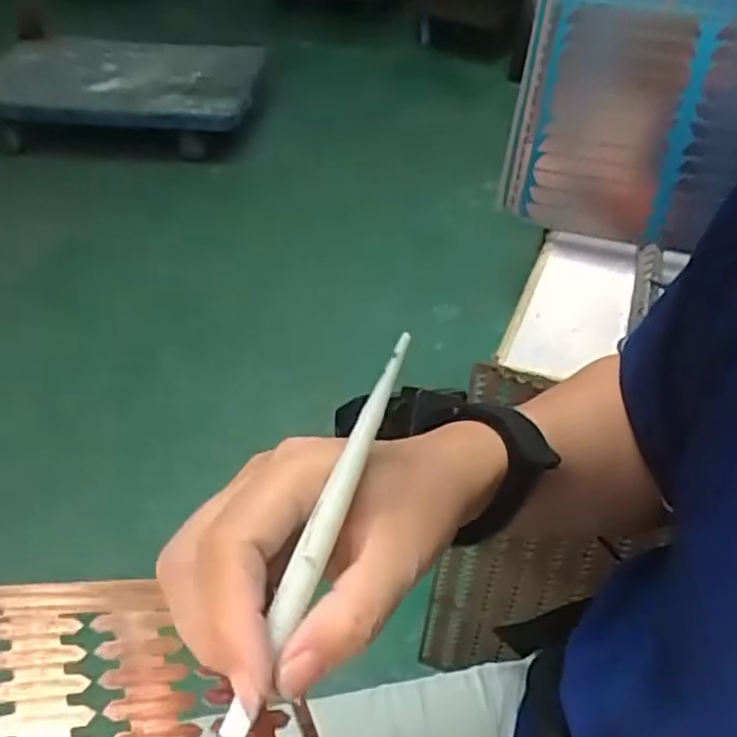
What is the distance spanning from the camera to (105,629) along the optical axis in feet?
0.803

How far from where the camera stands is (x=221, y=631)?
0.190 metres

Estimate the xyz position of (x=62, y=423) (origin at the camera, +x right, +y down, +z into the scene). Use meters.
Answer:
(-0.616, 0.110, 1.413)

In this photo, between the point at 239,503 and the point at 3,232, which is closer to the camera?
the point at 239,503

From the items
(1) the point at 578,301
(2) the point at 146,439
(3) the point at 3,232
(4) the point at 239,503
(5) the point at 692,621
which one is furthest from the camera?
(2) the point at 146,439

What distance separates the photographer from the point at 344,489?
0.719ft

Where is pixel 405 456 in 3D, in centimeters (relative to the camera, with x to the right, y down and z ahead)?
(1.4, 3.2, 25.8)

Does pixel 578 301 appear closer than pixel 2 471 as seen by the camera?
Yes

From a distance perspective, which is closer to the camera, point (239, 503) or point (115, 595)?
point (239, 503)

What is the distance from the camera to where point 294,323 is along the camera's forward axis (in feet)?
4.774

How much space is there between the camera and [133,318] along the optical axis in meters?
1.403

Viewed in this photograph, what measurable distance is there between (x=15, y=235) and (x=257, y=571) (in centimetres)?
133.4

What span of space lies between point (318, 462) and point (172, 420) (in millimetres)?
1367

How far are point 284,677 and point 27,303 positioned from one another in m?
1.357

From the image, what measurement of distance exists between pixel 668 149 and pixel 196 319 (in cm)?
95.1

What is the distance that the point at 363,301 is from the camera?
1.438 metres

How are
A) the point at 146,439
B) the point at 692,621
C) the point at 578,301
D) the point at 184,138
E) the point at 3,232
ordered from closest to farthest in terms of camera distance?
the point at 692,621
the point at 578,301
the point at 3,232
the point at 146,439
the point at 184,138

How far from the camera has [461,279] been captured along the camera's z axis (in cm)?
141.3

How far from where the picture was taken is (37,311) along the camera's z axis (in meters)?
1.379

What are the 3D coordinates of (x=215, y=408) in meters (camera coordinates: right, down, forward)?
(-0.335, 0.086, 1.535)

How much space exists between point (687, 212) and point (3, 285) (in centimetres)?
120.2

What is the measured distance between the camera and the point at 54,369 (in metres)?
1.400

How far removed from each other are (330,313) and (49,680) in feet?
4.091
